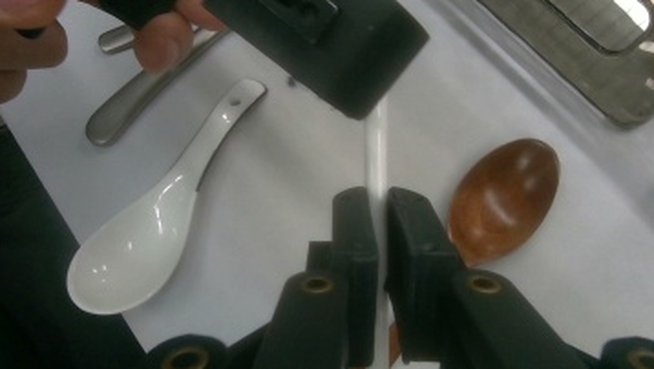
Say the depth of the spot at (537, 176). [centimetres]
The depth is 18.1 centimetres.
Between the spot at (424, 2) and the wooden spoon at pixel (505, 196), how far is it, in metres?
The distance is about 0.125 metres.
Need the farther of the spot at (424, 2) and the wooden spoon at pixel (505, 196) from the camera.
The spot at (424, 2) is the more distant one.
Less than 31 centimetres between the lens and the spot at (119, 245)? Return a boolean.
True
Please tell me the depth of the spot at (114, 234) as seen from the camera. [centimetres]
Roughly 18.6 centimetres from the viewpoint.
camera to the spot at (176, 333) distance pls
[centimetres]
The camera is 18.6 centimetres from the spot at (176, 333).
